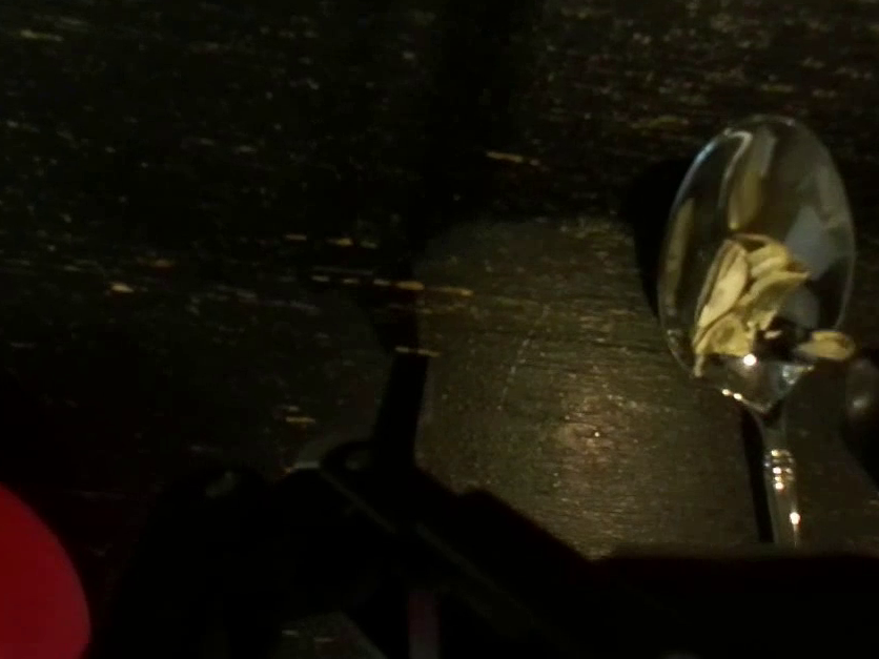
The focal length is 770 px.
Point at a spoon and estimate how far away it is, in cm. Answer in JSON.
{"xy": [760, 238], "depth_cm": 14.4}
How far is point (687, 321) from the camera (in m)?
0.155
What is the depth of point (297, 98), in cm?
16.0
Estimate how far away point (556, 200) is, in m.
0.169
